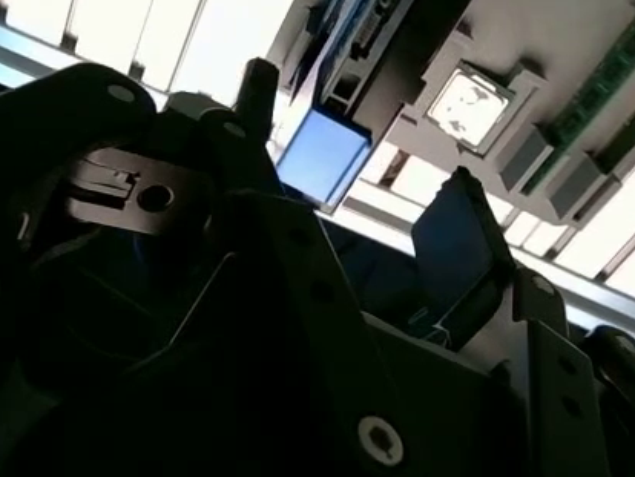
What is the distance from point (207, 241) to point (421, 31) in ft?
0.310

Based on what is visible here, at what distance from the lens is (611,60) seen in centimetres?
30.3

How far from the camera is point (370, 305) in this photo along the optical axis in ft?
5.023

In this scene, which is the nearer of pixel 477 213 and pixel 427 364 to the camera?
pixel 427 364

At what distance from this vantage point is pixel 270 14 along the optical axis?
31.3 cm

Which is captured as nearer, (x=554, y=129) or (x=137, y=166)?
(x=137, y=166)

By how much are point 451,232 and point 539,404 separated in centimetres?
6.5

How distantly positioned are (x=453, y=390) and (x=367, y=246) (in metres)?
1.335

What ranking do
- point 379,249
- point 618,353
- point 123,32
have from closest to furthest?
point 618,353 < point 123,32 < point 379,249

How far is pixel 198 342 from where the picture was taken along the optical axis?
7.9 cm

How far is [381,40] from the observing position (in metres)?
0.164

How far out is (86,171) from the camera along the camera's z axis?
0.096 metres

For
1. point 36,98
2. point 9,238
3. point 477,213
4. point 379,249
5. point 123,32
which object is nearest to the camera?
point 9,238

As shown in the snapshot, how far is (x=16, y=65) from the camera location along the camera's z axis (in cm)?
33.5

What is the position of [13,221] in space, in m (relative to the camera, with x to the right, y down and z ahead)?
(-0.038, -0.002, 0.075)

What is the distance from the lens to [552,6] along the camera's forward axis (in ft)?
0.971

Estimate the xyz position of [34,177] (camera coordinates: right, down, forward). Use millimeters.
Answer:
(-38, -8, 79)

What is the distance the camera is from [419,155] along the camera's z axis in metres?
0.351

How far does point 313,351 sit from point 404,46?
117 mm

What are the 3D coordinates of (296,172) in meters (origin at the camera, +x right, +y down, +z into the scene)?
(-0.006, -0.020, 0.184)

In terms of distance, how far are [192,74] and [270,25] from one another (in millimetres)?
54

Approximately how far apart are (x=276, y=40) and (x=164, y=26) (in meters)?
0.062
